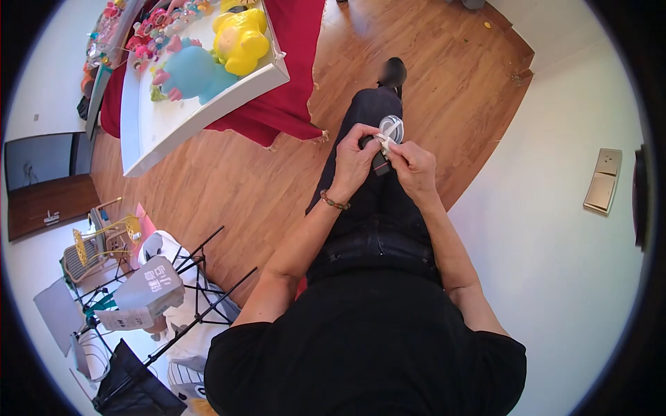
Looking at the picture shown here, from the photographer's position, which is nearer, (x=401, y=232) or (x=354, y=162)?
(x=354, y=162)

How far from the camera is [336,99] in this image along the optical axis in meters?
0.944

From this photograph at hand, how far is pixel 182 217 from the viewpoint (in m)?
1.256

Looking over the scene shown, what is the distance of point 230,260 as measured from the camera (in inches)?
48.01

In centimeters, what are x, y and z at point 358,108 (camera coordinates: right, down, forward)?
(7.1, -18.4, 40.4)

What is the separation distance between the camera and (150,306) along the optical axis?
1.976 ft

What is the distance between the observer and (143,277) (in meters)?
0.679

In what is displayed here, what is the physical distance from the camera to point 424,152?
29.9 centimetres

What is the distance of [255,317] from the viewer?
0.235 meters

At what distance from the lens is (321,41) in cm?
93.0

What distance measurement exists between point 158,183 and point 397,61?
1.753m

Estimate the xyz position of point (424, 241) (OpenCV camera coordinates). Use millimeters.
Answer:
(193, 83, 372)

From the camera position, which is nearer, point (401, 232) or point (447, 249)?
point (447, 249)

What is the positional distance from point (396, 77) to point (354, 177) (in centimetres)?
63.0

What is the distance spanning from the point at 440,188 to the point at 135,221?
2278 millimetres

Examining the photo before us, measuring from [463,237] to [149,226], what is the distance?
7.007 feet

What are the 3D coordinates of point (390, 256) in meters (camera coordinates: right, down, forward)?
(0.119, 0.104, 0.357)

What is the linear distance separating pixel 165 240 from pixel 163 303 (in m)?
0.766

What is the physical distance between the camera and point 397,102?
0.453m

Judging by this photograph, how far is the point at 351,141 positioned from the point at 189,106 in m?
0.272
